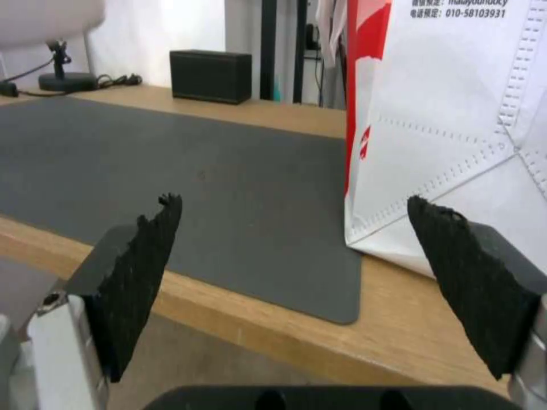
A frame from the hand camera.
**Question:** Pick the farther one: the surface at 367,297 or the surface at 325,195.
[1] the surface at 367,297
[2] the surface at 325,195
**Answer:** [2]

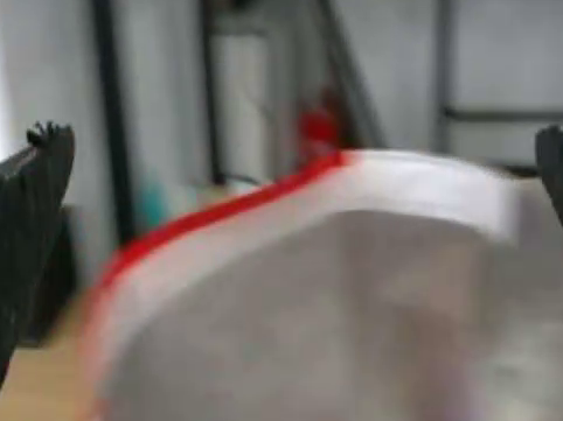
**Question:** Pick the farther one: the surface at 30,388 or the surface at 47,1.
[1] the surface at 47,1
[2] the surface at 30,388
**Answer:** [1]

